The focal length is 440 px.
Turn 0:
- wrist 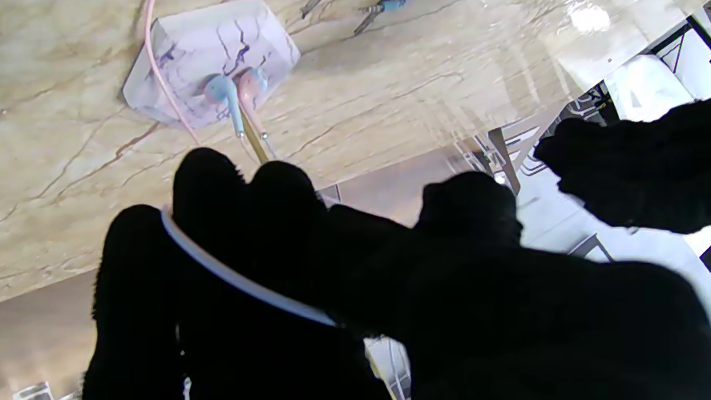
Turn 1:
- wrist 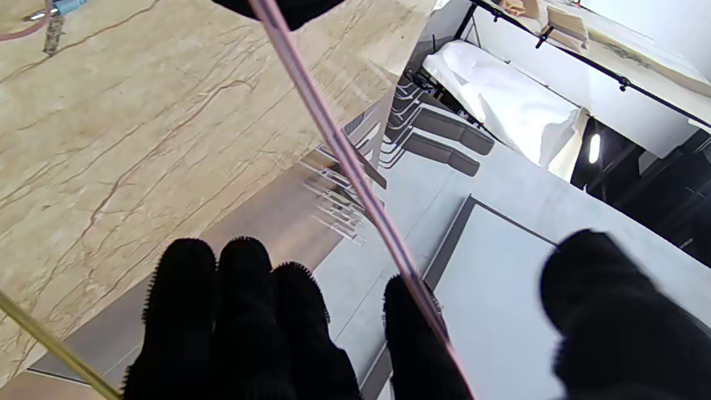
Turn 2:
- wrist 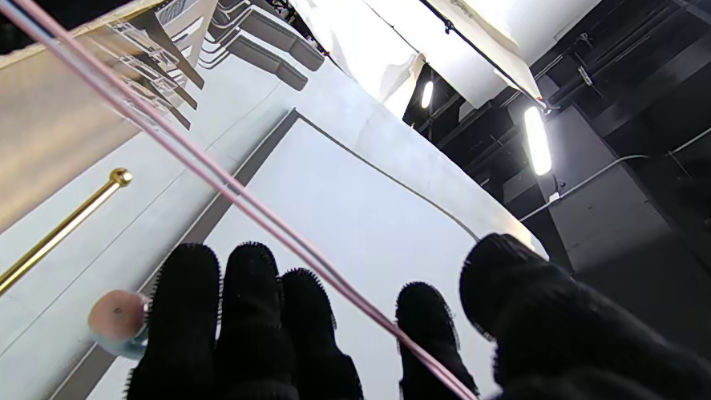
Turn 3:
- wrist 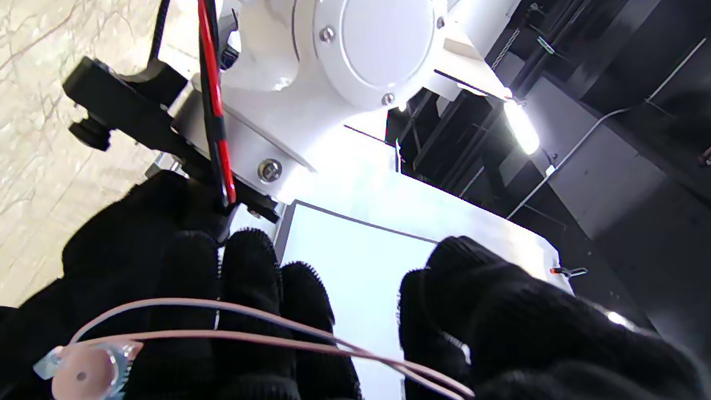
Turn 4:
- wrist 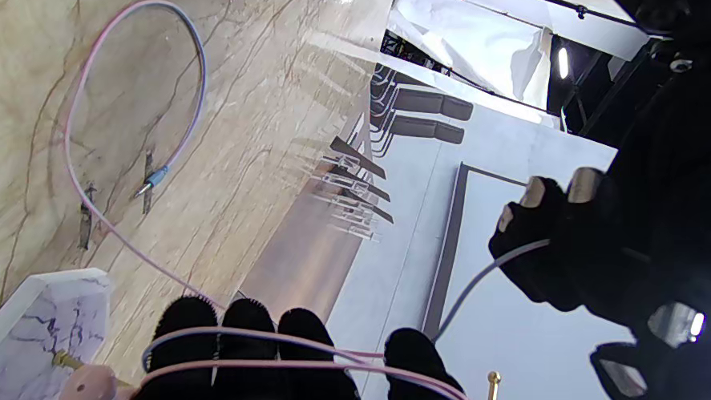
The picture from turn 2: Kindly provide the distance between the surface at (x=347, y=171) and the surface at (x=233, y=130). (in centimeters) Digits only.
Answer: 30.2
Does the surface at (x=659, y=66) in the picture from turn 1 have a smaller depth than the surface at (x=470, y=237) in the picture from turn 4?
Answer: No.
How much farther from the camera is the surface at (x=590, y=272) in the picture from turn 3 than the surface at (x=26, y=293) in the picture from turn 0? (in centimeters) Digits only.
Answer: 266.0
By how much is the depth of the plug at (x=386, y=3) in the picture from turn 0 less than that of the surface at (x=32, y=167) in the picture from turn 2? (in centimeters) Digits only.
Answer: 22.4
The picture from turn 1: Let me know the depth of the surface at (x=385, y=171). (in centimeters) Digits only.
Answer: 102.6
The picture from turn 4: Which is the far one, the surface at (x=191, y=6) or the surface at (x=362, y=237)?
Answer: surface at (x=362, y=237)
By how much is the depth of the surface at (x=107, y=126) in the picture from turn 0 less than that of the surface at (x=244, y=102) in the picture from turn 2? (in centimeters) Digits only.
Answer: 69.9
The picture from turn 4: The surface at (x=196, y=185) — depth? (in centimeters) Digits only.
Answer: 35.7
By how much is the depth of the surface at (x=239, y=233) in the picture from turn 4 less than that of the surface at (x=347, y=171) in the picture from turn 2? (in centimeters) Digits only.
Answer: 52.8
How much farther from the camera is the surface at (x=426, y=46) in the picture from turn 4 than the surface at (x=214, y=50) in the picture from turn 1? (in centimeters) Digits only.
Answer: 359.9
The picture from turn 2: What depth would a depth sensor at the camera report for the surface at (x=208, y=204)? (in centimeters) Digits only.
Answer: 67.1
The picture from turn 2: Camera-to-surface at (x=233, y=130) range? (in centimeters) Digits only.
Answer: 85.0
